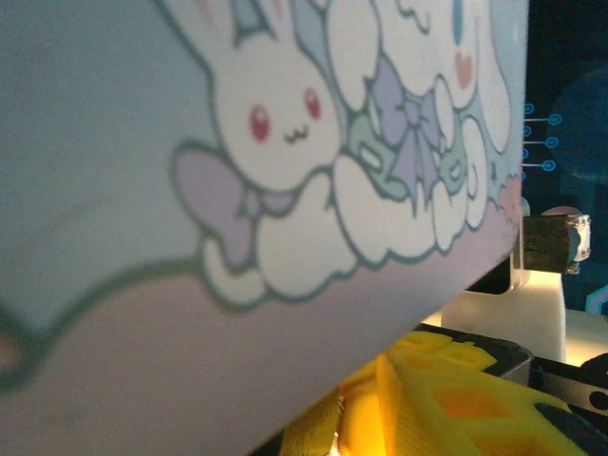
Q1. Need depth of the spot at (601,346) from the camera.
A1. 377mm.

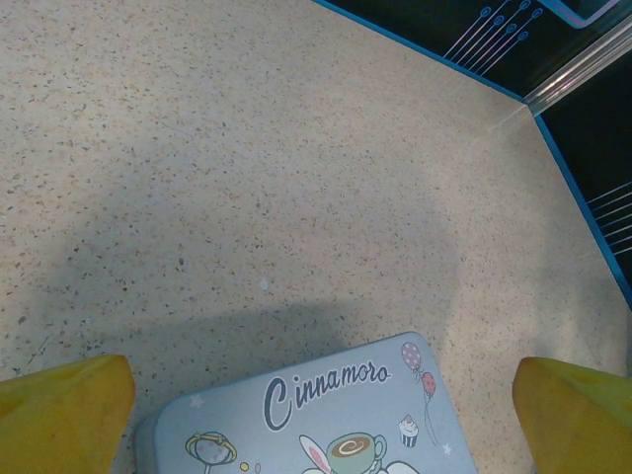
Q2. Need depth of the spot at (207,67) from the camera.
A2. 369mm.

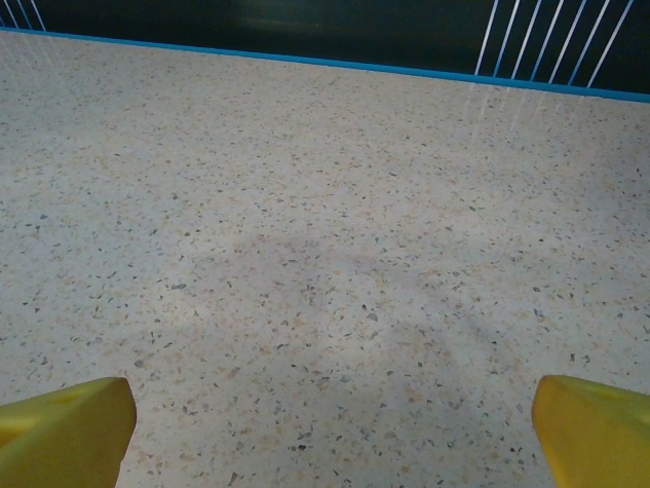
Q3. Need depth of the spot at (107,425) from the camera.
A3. 84mm.

